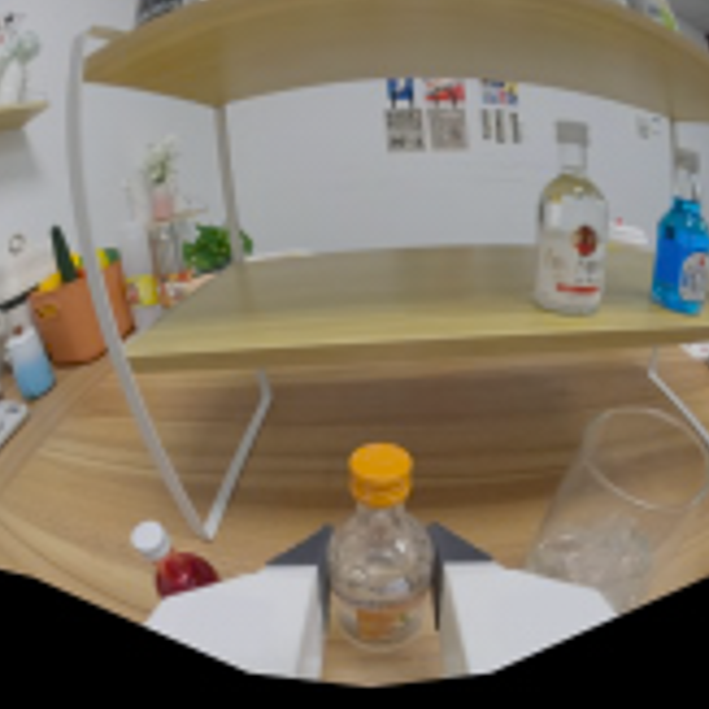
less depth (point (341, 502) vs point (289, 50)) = Point (289, 50)
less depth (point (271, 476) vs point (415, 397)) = Point (271, 476)
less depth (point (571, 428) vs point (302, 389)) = Point (571, 428)
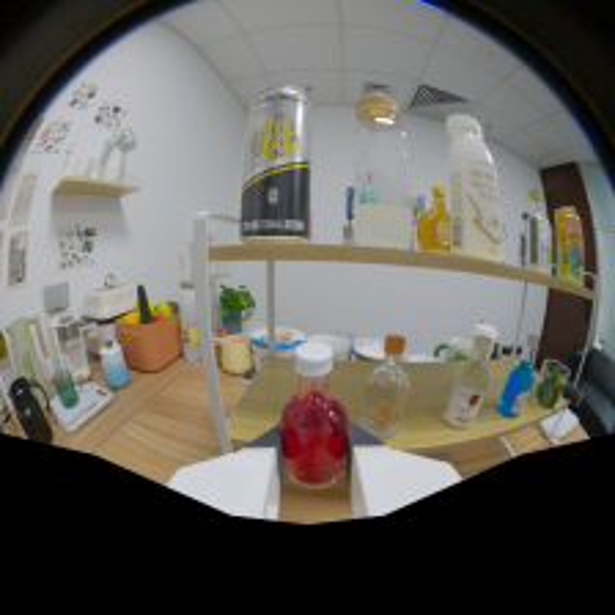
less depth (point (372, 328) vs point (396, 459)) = Point (396, 459)
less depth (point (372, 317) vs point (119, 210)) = Point (119, 210)
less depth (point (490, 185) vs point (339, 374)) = Point (490, 185)
